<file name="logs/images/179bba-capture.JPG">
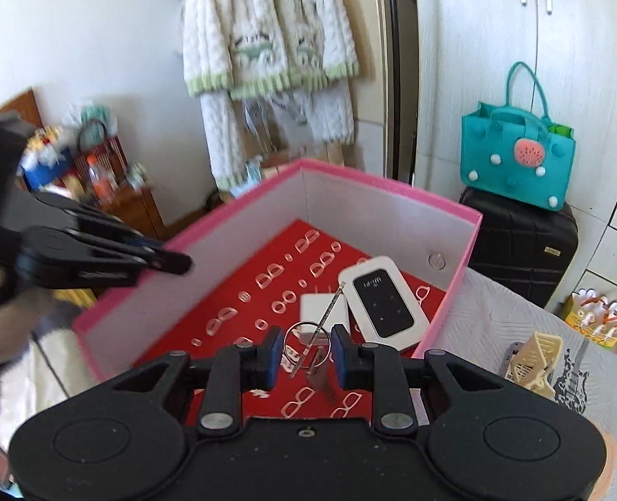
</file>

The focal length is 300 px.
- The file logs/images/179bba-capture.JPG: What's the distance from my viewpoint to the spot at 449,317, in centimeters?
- 28.5 centimetres
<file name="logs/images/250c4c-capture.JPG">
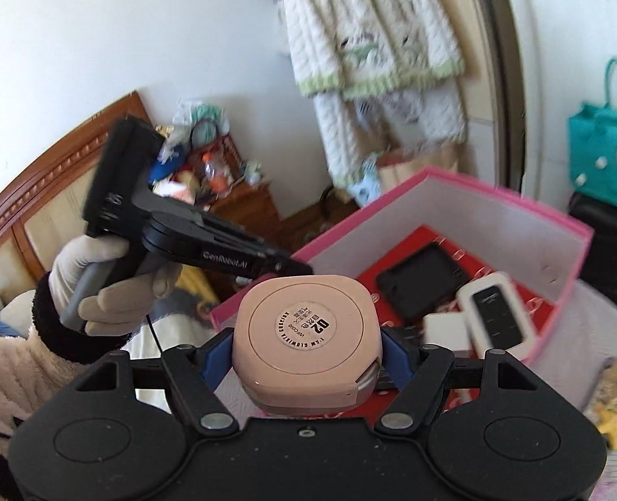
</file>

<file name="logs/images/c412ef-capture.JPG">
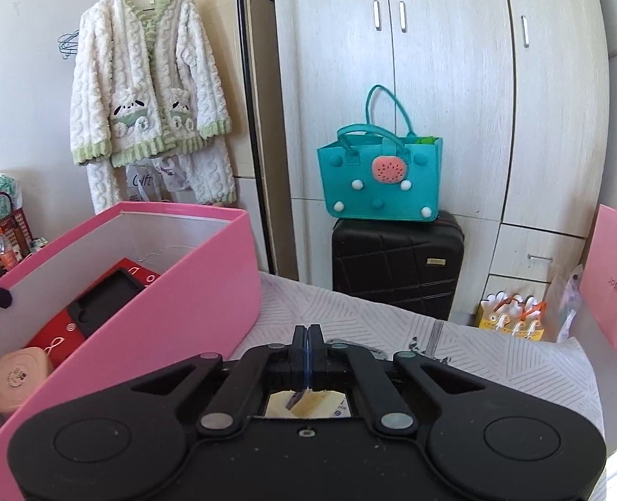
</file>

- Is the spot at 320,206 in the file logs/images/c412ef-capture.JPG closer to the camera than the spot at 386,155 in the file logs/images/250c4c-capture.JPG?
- Yes
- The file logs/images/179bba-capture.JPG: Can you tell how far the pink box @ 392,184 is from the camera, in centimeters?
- 27.8 centimetres
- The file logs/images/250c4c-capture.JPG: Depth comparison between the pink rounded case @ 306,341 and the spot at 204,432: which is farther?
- The pink rounded case @ 306,341
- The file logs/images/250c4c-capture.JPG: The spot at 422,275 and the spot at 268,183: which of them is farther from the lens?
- The spot at 268,183
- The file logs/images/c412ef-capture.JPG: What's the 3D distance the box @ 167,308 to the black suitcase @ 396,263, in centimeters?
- 66.9 centimetres
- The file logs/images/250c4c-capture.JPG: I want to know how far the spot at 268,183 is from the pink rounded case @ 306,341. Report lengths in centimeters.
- 107.0 centimetres
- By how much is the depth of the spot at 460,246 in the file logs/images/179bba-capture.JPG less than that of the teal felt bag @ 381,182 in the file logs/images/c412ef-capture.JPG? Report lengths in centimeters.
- 45.7 centimetres
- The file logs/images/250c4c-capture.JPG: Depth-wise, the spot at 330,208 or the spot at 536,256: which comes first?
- The spot at 536,256
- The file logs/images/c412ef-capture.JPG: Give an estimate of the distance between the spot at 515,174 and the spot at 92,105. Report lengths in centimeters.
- 125.6 centimetres
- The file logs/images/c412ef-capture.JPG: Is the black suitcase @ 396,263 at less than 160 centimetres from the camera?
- Yes
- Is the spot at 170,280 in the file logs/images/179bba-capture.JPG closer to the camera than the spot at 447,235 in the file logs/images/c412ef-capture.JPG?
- Yes
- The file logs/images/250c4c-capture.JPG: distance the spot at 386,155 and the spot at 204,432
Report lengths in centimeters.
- 126.3 centimetres
